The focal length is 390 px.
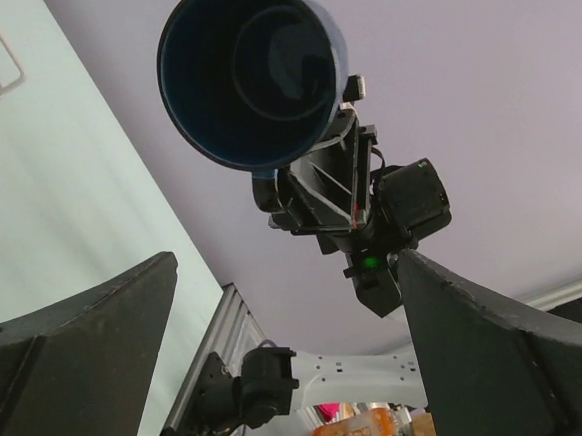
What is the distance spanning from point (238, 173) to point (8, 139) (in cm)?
39.5

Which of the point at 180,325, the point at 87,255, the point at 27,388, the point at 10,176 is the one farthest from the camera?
the point at 180,325

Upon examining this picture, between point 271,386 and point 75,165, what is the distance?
15.89 inches

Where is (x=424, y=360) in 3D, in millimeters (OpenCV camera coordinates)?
(41, 44, 121)

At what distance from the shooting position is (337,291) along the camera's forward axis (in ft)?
2.798

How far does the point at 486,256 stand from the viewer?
2.673ft

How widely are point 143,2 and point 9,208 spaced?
45.5 centimetres

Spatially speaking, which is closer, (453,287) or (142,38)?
(453,287)

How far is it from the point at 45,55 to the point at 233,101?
1.676ft

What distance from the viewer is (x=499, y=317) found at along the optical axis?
0.082m

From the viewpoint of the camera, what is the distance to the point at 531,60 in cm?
68.3

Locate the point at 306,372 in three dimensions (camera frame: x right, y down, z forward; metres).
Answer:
(0.021, 0.207, 0.525)

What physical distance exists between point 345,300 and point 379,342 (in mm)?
138

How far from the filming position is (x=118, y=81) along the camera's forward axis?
2.366 feet

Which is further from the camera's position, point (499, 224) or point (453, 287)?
point (499, 224)

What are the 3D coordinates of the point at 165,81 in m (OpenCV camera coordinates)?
(-0.063, -0.069, 0.195)

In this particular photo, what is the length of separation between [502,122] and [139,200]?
66.9 centimetres

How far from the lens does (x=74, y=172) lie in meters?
0.534

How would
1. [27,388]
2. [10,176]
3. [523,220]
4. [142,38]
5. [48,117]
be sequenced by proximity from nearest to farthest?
[27,388], [10,176], [48,117], [142,38], [523,220]

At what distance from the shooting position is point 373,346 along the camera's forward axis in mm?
898

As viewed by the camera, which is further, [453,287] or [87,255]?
[87,255]

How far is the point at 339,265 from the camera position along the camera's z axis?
2.725 feet

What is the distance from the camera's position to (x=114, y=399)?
3.91 inches
